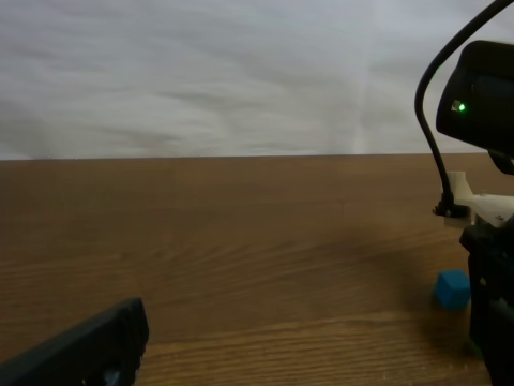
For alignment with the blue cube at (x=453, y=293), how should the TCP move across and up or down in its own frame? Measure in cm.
12.8 to the right / 16.4 down
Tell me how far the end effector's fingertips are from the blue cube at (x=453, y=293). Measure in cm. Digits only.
28.6
